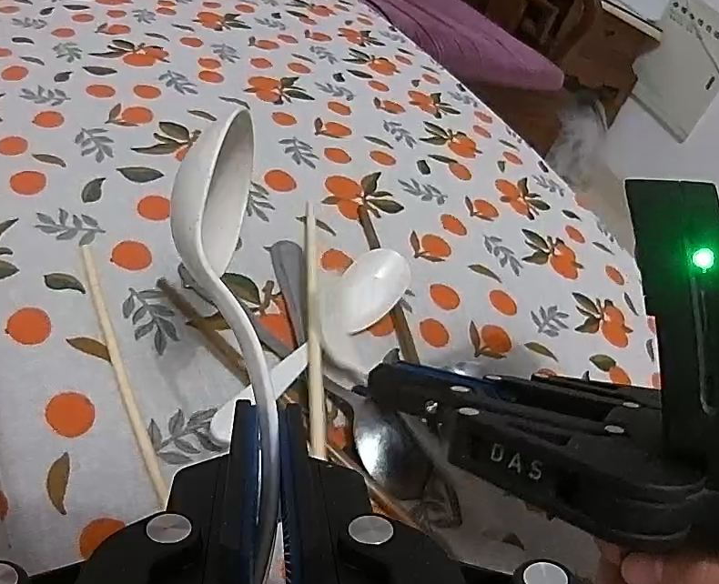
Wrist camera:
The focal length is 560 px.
**Need to know if the spot at pixel 539,169 is further from the camera than the spot at pixel 409,376. Reply YES or NO.**
YES

**How far is it from the spot at pixel 409,376 over to the spot at pixel 12,305?**
~18.2 cm

**I'd like the distance from the camera to the spot at pixel 590,469.**
About 14.0 cm from the camera.

**the depth at the spot at pixel 123,317?**
Roughly 24.3 cm.

**Which is at less depth: the spot at pixel 12,305 or the spot at pixel 511,175?**
The spot at pixel 12,305, by the look of it.

**I want to know how far the spot at pixel 523,358 is from the camera.**
I'd say 32.8 cm.

**how far between the spot at pixel 123,317 and the spot at pixel 539,169**
Best guess: 41.9 cm.

**Length of the straight line joining the spot at pixel 523,358 and the spot at pixel 511,175?**
It's about 21.9 cm.

